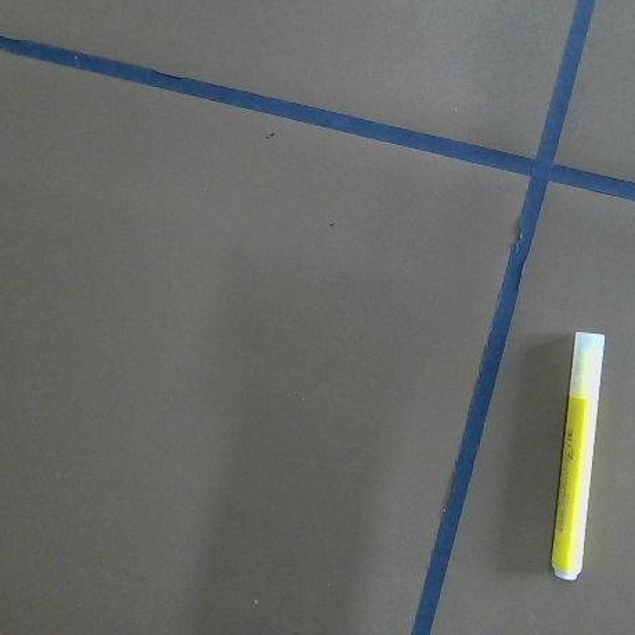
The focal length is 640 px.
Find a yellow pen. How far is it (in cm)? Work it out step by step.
Position in the image: (576, 457)
Opposite edges: (565, 578), (589, 333)
Size in pixels = √((589 − 565)² + (578 − 333)²) = 246 px
Real size ≈ 13.3 cm
Distance = focal length × real size / size in pixels = 640 × 13.3 / 246 = 34.6 cm
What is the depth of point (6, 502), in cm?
38.0
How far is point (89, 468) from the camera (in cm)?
37.8
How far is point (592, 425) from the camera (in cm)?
35.1
